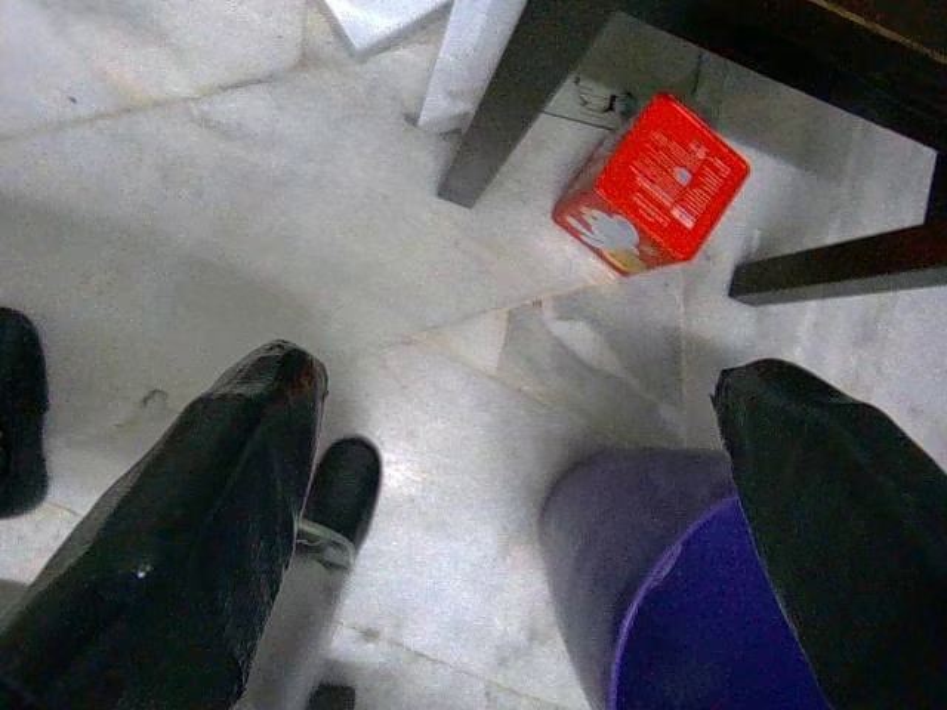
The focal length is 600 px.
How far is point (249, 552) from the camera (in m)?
0.070
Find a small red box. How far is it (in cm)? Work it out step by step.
Position in the image: (645, 200)
Edges: (602, 257), (706, 126)
Size in pixels = √((706 − 602)² + (257 − 126)²) = 167 px
Physical size ≈ 15.5 cm
Depth = focal length × physical size / size in pixels = 600 × 15.5 / 167 = 55.7 cm
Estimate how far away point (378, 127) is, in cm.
60.7
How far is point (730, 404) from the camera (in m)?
0.099
